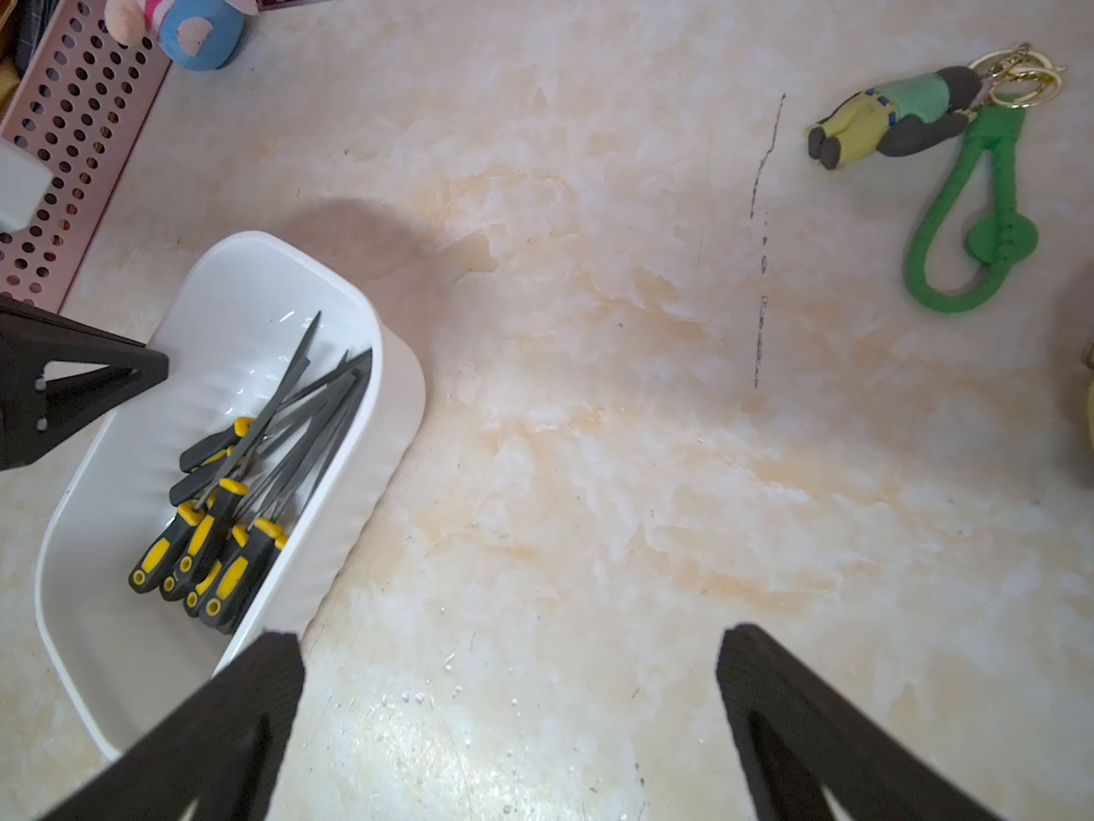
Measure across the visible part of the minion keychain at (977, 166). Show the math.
Physical span ≈ 8.3 cm
Opposite edges: (912, 78), (1036, 245)
Span in pixels = √((1036 - 912)² + (245 - 78)²) = 208 px
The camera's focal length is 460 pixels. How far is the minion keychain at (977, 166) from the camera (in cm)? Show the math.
Depth = focal length × physical span / span in pixels = 460 × 8.3 / 208 = 18.4 cm
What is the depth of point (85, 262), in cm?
43.7
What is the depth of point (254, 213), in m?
0.367
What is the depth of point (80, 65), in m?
0.395
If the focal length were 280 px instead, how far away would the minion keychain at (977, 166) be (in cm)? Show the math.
Depth = focal length × physical span / span in pixels = 280 × 8.3 / 208 = 11.2 cm
